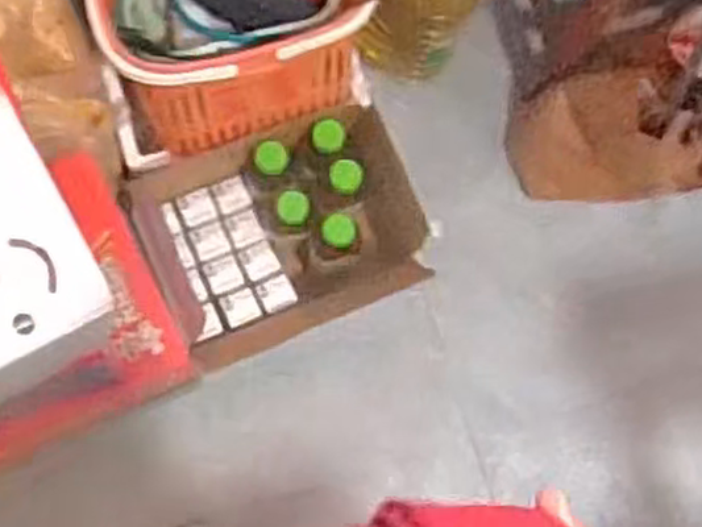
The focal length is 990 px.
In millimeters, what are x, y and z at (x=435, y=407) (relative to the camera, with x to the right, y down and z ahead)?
(119, 207, 1422)

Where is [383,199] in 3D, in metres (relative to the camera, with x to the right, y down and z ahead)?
(0.040, -0.081, 1.296)

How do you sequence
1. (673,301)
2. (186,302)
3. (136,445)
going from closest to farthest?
(186,302) < (136,445) < (673,301)

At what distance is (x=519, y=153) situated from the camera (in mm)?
1504

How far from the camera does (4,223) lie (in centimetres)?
63.0

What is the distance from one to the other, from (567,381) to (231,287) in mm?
502

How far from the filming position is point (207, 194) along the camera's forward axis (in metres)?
1.337

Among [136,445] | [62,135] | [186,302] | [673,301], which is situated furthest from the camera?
[673,301]

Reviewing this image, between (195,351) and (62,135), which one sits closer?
(62,135)

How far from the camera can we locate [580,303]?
1.439 metres

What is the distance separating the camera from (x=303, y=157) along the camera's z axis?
4.344ft

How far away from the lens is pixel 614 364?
1453 mm

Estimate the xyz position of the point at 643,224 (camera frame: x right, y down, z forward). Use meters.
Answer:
(0.408, -0.052, 1.449)

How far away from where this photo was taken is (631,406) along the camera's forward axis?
1453mm

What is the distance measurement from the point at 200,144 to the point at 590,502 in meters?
0.736

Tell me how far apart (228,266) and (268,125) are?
7.60 inches

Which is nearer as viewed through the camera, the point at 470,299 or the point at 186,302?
the point at 186,302

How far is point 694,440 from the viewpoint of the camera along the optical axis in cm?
149.5

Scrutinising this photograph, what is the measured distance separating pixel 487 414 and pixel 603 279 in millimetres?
251

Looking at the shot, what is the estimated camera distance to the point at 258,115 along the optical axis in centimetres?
124.7

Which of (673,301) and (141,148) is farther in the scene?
(673,301)

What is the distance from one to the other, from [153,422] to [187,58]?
0.491 metres

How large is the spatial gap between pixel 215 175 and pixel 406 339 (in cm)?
35.3
